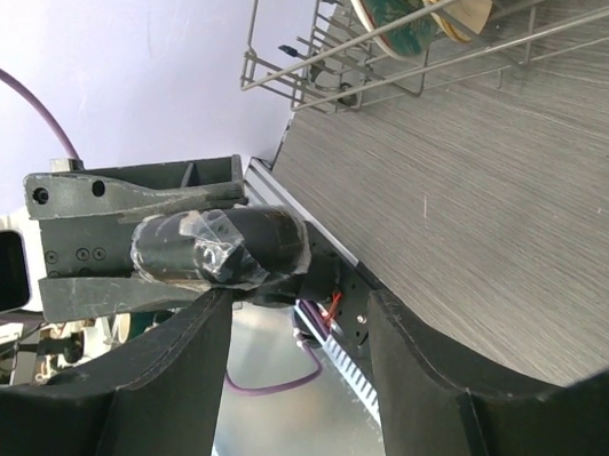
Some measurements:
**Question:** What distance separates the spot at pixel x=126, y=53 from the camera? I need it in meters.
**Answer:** Somewhere near 0.624 m.

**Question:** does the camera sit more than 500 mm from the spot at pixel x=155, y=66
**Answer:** yes

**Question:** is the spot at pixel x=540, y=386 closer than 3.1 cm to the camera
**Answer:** no

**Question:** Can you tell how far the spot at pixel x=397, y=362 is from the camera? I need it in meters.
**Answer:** Around 0.098 m.

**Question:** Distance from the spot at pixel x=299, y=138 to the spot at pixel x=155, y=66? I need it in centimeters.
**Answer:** That's roughly 23.1 cm.

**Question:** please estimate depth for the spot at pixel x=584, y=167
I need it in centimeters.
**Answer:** That's 35.3 cm.

